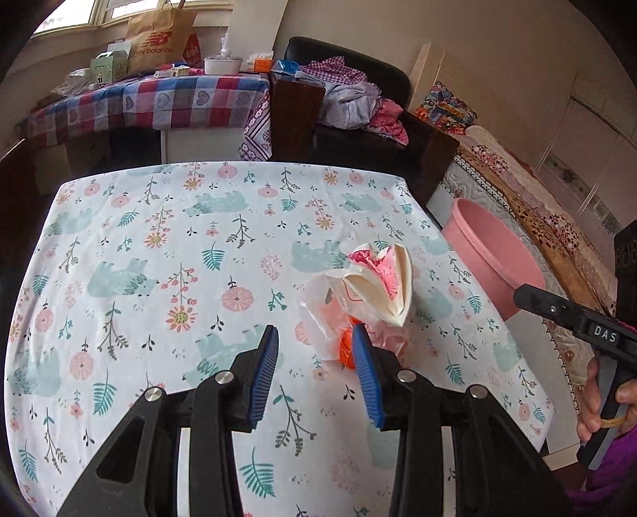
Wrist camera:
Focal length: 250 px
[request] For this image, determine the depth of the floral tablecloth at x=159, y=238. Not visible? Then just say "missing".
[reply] About 0.185 m.
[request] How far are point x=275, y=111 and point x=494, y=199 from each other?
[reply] About 0.973 m.
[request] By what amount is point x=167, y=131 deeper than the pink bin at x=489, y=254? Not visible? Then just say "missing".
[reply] About 0.458 m.
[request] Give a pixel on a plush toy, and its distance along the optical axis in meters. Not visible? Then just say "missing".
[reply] missing
